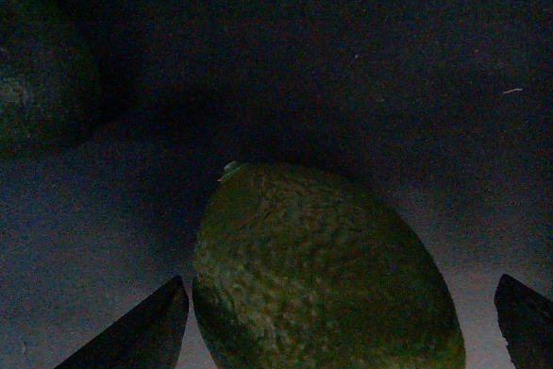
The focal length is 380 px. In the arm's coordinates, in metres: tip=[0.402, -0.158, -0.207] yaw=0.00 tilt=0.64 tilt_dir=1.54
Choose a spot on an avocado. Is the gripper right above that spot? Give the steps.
Avocado: at (326, 314)
Where the gripper would land: (331, 285)
Offset right in the picture ≈ -0.004 m
Offset up in the picture ≈ -0.003 m
Picture right, in the arm's axes = (cos(yaw), sin(yaw)) = (cos(0.00), sin(0.00)) = (1.000, 0.000)
Picture up, in the arm's axes = (-sin(yaw), cos(yaw)) = (0.000, 1.000)
Move = offset right × picture right + offset up × picture up = -0.004 × (1.000, 0.000) + (-0.003) × (0.000, 1.000) = (-0.004, -0.003) m
New position = tip + move = (0.402, -0.158) + (-0.004, -0.003) = (0.398, -0.161) m
Distance to move = √((-0.004)² + (-0.003)²) = 0.005 m
Lined up (within 0.02 m)? 0.005 < 0.02, so yes
